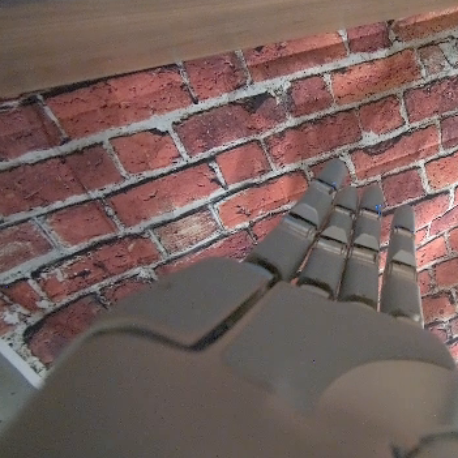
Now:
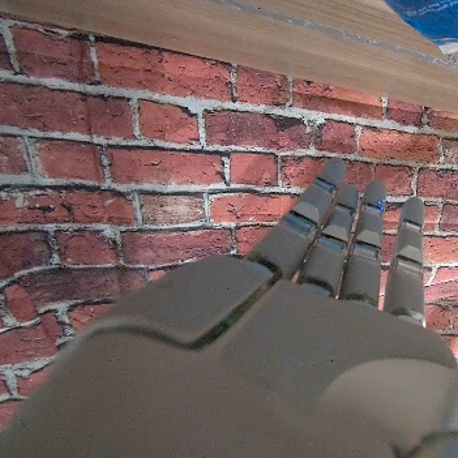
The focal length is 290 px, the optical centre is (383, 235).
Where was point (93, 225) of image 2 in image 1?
[128, 272]
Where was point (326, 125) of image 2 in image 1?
[294, 88]
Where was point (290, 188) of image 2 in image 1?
[284, 168]
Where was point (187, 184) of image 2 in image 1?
[189, 203]
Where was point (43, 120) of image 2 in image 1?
[41, 196]
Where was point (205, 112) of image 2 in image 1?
[174, 125]
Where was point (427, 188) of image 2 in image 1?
[418, 110]
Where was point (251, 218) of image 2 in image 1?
[260, 211]
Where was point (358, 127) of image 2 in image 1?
[326, 75]
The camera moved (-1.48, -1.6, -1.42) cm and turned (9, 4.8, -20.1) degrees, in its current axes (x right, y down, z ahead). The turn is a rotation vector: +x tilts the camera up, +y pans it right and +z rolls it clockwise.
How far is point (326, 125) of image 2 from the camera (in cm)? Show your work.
Match in image 1: (294, 88)
Lens distortion: small, but non-square pixels can throw off triangulation
Depth by eye: about 58.5 cm
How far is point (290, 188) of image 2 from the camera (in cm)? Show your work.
Match in image 1: (284, 168)
Lens distortion: small, but non-square pixels can throw off triangulation
Depth by eye: about 60.4 cm
